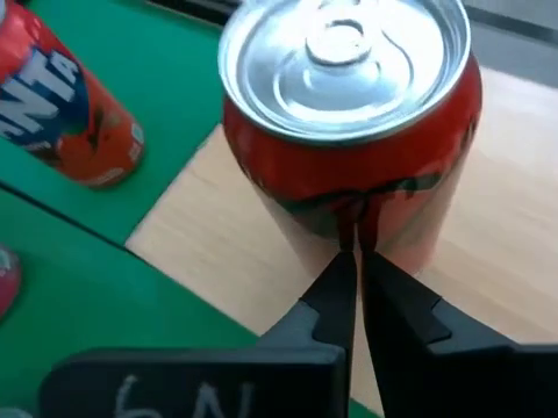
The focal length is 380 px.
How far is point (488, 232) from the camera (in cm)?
18.4
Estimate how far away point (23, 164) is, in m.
0.30
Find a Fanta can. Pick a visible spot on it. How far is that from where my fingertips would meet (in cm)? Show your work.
Where the fingertips would meet: pixel (364, 271), depth ≈ 10.9 cm
Fanta can: pixel (57, 110), depth ≈ 21.5 cm
Forward = object depth - fingertip depth = 21.5 - 10.9 = 10.6 cm
Right of the fingertips ≈ -16.6 cm
Down from the fingertips ≈ -7.4 cm
Distance = √(forward² + right² + down²) = √(10.6² + (-16.6)² + (-7.4)²) = 21.0 cm
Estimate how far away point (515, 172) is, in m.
0.20
